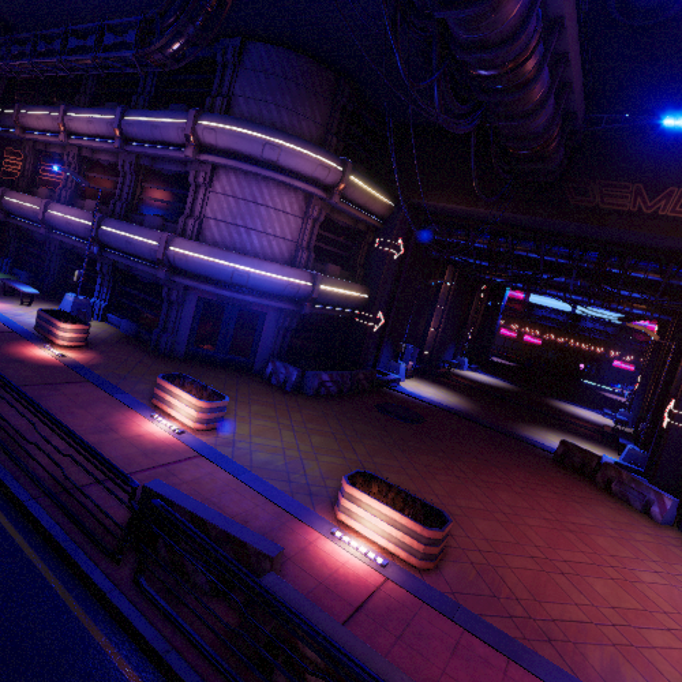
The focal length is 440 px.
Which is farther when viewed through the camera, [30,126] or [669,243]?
[30,126]

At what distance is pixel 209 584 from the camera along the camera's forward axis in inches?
253

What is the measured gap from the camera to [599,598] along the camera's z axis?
9038 millimetres

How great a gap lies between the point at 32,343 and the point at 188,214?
7.06 meters

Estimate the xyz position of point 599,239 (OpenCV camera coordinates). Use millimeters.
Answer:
(11275, -4462, 18869)

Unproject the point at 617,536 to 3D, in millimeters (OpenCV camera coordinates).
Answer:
(7481, 5275, 12161)

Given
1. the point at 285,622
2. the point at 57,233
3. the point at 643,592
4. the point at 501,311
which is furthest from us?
the point at 501,311

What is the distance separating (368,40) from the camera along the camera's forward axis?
14.1 meters

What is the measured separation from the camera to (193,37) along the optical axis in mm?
12937

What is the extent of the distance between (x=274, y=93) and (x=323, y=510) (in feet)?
47.4

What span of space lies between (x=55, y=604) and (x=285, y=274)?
1243 cm

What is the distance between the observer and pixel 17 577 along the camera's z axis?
19.9 ft

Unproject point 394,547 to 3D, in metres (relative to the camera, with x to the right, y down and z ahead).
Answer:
(1.01, 3.88, 8.47)

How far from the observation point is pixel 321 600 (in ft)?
22.7

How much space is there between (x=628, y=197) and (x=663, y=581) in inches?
504

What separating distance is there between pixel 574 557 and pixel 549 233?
14.5 metres

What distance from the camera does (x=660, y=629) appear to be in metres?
8.57

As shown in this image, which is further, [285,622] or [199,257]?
[199,257]

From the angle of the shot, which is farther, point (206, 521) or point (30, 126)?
point (30, 126)

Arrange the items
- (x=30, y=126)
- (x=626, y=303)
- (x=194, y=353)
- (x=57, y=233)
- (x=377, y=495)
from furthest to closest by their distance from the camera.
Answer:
1. (x=626, y=303)
2. (x=30, y=126)
3. (x=57, y=233)
4. (x=194, y=353)
5. (x=377, y=495)

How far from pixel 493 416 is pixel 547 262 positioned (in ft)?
27.0

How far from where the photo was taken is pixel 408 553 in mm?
8341

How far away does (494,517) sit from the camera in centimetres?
1128
